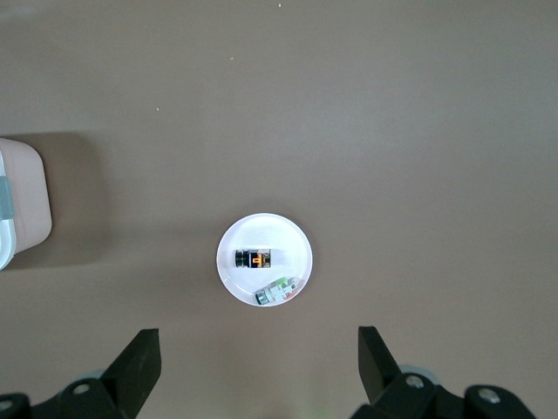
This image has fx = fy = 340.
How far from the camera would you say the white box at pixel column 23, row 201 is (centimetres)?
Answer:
56.1 cm.
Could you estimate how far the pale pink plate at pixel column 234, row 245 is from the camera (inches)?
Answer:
Depth: 26.0 in.
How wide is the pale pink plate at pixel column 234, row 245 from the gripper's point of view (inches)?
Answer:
It measures about 7.3 in.
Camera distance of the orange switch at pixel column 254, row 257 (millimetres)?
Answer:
Around 643 mm.
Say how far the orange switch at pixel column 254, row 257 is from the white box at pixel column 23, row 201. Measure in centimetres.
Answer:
~40.5 cm
